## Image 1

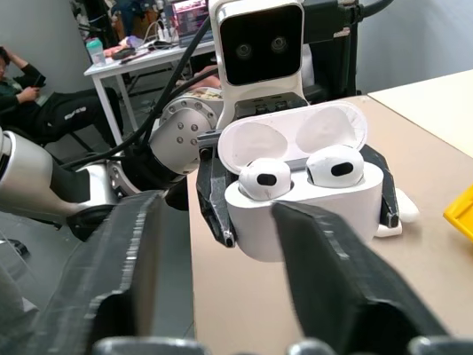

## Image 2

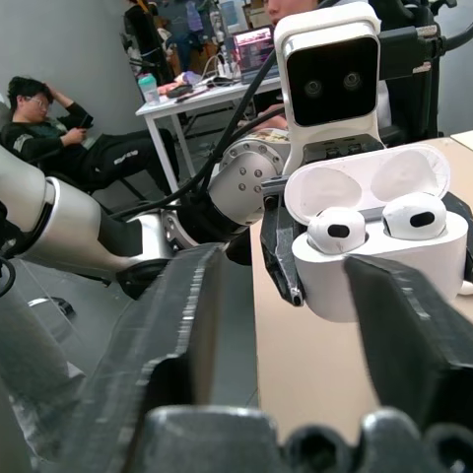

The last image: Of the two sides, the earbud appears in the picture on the right.
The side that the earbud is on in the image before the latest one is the right.
